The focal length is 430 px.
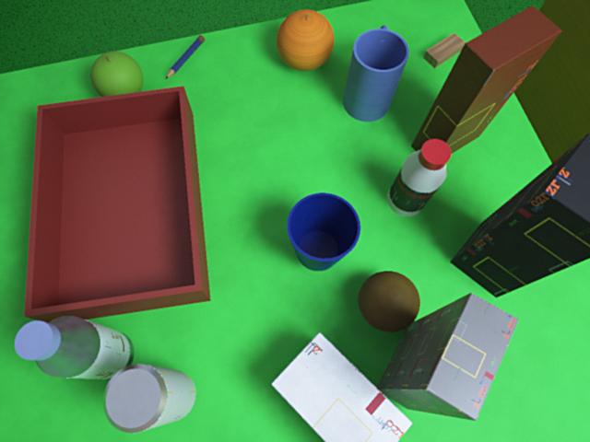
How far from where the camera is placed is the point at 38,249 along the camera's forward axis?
18.56 inches

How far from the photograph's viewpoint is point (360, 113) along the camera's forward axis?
0.591 metres

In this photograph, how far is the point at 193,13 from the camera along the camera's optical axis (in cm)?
185.4

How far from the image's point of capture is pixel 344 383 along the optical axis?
413 millimetres

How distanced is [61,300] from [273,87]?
39.9cm

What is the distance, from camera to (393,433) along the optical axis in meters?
0.399

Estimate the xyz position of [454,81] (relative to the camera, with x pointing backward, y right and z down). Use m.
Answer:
(-0.457, 0.165, -0.145)

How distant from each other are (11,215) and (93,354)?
276mm

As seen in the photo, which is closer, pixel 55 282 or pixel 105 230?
pixel 55 282

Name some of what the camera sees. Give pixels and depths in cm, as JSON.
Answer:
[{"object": "cup", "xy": [323, 230], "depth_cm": 53.9}, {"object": "box", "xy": [338, 397], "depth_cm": 40.8}, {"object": "mug", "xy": [371, 83], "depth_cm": 53.2}, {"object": "bottle", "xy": [75, 348], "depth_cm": 36.1}]

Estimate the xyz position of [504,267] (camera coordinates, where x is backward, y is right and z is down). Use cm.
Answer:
(-46.0, 21.7, 4.8)

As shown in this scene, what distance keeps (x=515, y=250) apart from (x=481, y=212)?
14.2cm

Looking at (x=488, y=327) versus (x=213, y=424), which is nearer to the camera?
(x=488, y=327)

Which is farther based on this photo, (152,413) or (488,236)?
(488,236)

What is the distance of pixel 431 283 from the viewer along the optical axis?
52.5cm

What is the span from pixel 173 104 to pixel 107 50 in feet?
4.822

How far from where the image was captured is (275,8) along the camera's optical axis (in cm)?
187.1

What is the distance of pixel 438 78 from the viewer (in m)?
0.635
